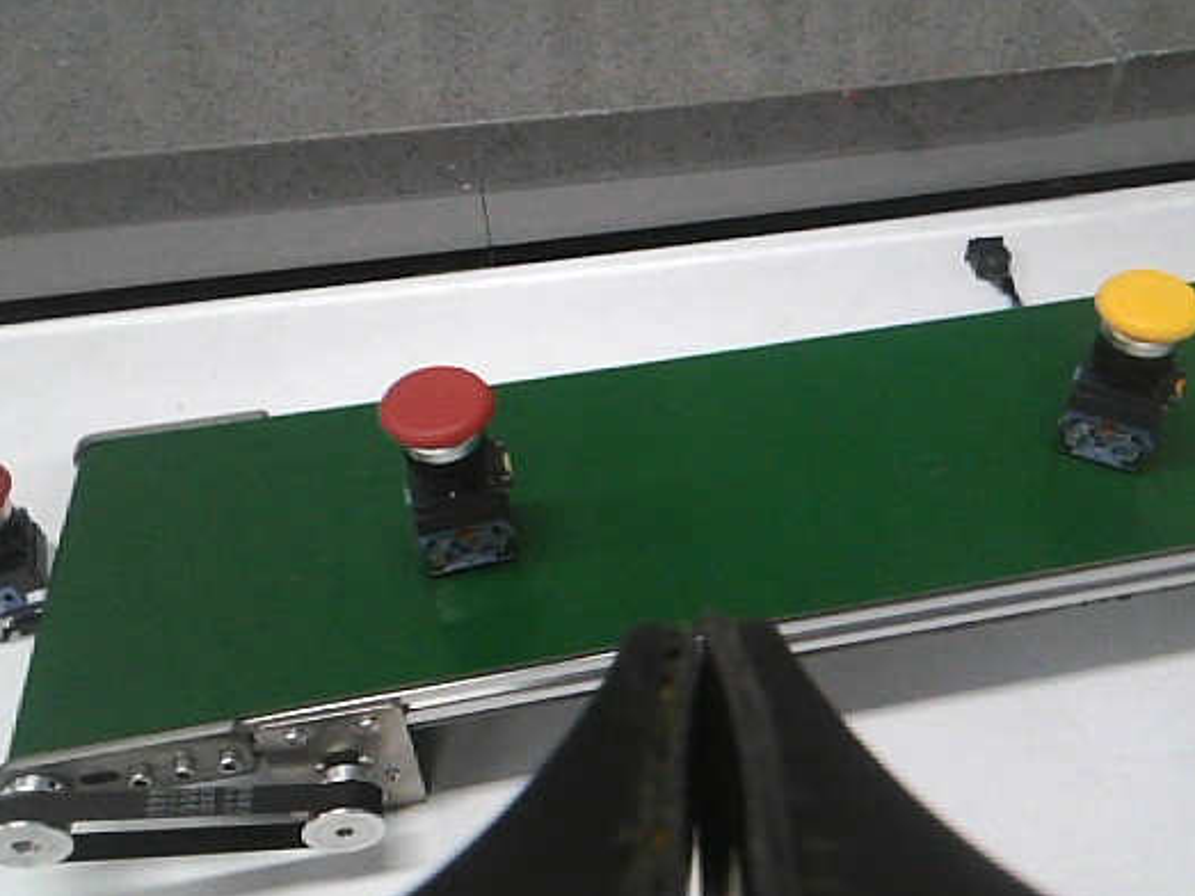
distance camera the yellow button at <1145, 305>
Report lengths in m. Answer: About 0.408 meters.
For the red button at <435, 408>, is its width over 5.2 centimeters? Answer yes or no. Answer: No.
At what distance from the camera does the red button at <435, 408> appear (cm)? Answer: 37.6 centimeters or so.
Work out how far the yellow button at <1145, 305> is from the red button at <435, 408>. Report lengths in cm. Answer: Around 25.5 centimeters, point to point.
